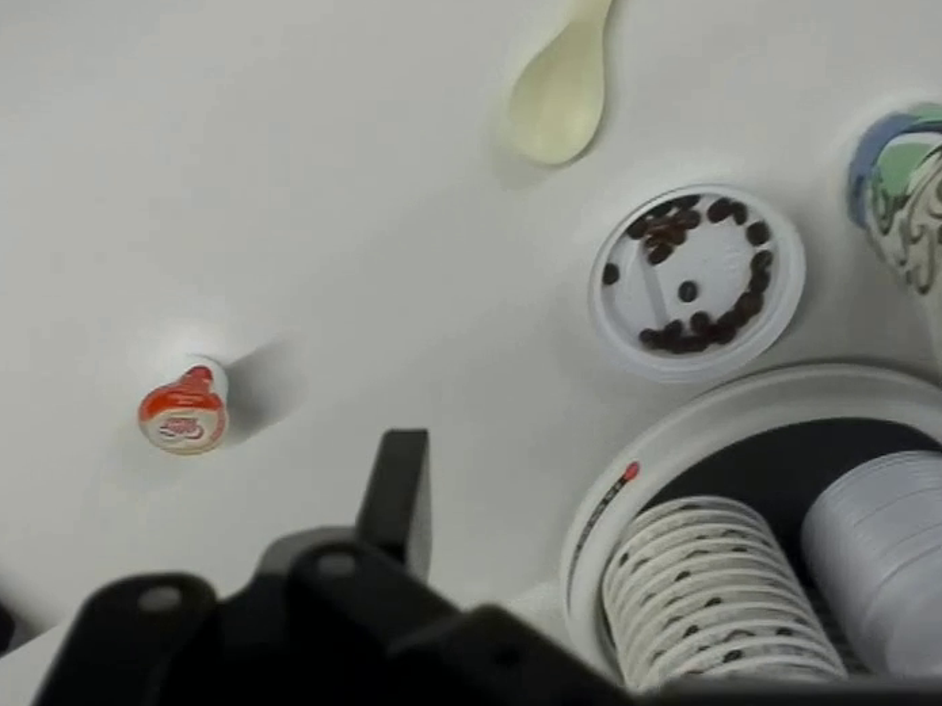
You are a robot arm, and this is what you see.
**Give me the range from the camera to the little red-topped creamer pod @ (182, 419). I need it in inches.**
15.4

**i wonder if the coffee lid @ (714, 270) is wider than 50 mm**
Yep.

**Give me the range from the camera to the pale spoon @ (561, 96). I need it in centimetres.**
36.9

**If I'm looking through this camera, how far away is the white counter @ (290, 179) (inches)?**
15.0

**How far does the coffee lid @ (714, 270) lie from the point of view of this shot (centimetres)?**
42.3

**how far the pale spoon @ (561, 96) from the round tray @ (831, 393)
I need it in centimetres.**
18.0

